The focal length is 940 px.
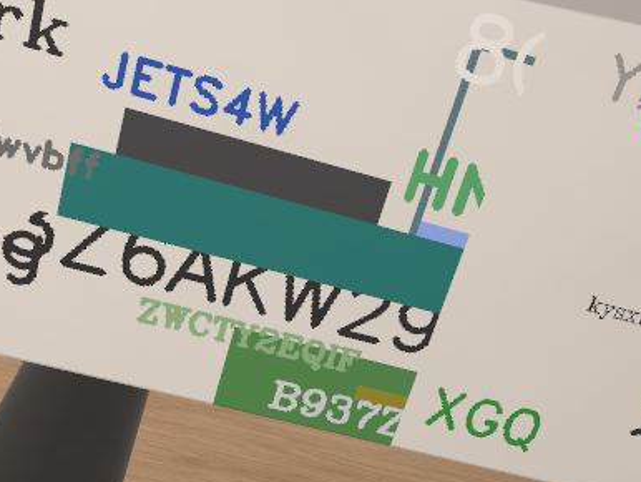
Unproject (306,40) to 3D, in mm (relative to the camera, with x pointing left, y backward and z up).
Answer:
(4, -301, 63)

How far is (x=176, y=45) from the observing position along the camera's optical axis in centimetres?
30.1

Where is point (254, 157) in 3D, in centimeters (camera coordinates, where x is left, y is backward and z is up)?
(2.2, -31.5, 2.8)

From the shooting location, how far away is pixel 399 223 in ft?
1.063

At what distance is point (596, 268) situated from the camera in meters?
0.332

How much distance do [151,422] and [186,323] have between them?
29.70 inches

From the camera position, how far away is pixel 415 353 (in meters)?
0.343

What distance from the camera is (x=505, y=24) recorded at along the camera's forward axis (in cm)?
30.0

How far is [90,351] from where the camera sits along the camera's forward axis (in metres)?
0.340

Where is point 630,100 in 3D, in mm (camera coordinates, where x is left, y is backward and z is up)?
(-102, -310, 46)

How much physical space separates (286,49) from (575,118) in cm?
9.8

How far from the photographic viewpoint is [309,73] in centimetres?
30.5

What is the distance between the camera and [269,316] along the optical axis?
1.102 feet

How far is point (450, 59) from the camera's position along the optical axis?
0.304 metres
